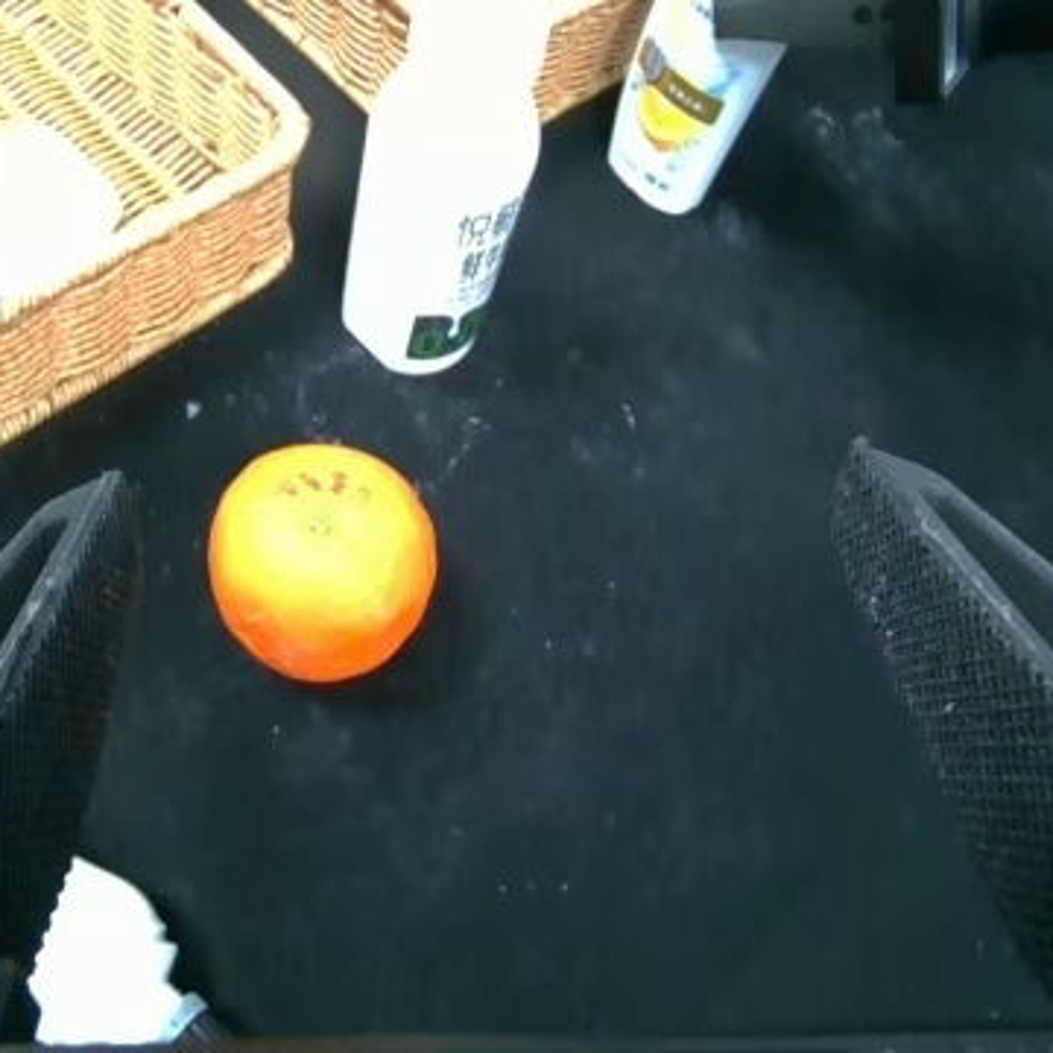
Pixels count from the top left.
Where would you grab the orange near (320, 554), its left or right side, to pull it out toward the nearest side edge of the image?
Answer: left
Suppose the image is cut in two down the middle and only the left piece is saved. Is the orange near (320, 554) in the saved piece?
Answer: yes
